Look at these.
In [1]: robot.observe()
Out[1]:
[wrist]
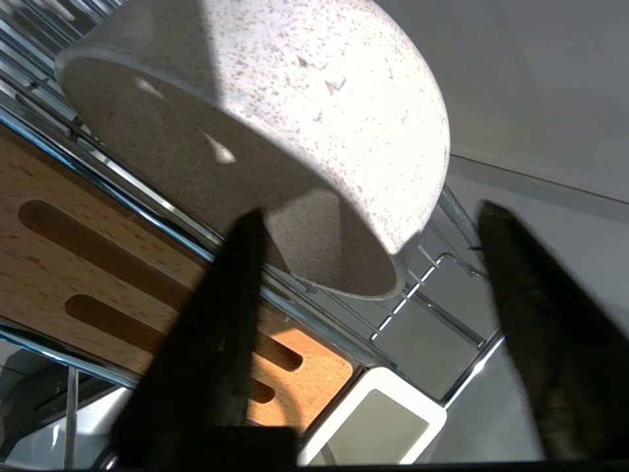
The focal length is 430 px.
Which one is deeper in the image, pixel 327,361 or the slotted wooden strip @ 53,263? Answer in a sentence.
Comparing pixel 327,361 and the slotted wooden strip @ 53,263, the more distant object is pixel 327,361.
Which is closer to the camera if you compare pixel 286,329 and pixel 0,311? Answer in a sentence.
Checking pixel 286,329 against pixel 0,311, the one with less depth is pixel 0,311.
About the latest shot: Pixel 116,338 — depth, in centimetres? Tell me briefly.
The depth at pixel 116,338 is 14.0 centimetres.
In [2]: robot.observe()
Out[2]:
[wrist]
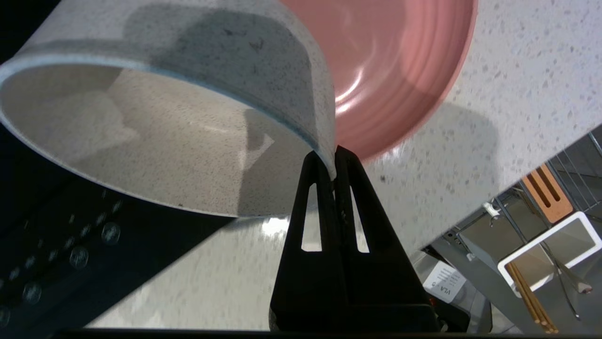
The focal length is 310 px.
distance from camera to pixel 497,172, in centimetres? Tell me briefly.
Pixel 497,172 sits 21.0 centimetres from the camera.
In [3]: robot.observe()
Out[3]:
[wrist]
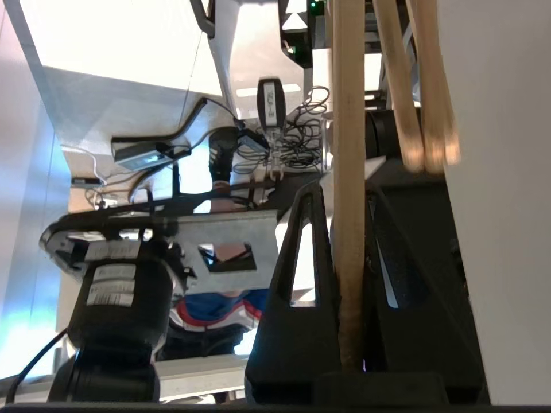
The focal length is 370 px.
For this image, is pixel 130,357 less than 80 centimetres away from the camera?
Yep
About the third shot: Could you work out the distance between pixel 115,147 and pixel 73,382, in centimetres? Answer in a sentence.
Measured point to point, pixel 115,147 and pixel 73,382 are 128.1 centimetres apart.
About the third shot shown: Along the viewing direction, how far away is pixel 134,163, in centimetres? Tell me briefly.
The depth of pixel 134,163 is 151.9 centimetres.
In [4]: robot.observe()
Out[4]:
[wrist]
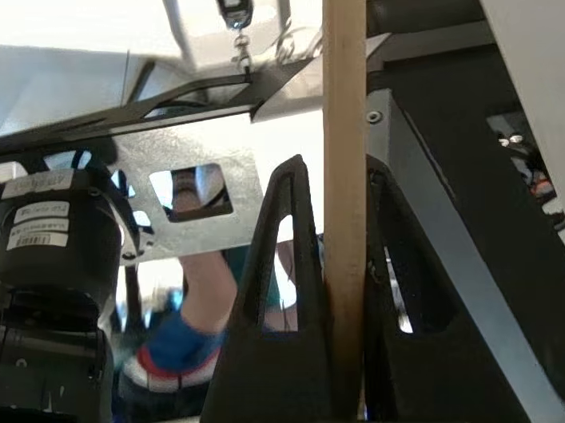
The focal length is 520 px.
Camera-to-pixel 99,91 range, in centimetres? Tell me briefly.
The camera's distance to pixel 99,91 comes out to 127.8 centimetres.
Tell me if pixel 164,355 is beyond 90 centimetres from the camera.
Yep
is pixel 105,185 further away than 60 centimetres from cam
Nope
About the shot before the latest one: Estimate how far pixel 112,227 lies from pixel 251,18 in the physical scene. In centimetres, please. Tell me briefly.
Going straight from pixel 251,18 to pixel 112,227 covers 38.3 centimetres.
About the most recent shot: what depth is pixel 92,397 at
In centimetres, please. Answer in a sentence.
Relative to the camera, pixel 92,397 sits at a depth of 32.5 centimetres.
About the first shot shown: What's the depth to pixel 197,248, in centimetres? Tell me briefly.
Pixel 197,248 appears at a camera distance of 14.0 centimetres.
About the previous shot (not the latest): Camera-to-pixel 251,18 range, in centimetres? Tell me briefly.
The photo places pixel 251,18 at a depth of 56.0 centimetres.
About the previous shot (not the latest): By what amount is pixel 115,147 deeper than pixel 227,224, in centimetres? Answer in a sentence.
With pixel 227,224 set to zero depth, pixel 115,147 sits at 111.1 centimetres.
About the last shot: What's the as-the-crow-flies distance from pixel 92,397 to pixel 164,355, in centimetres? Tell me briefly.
Pixel 92,397 and pixel 164,355 sit about 113.6 centimetres from each other.
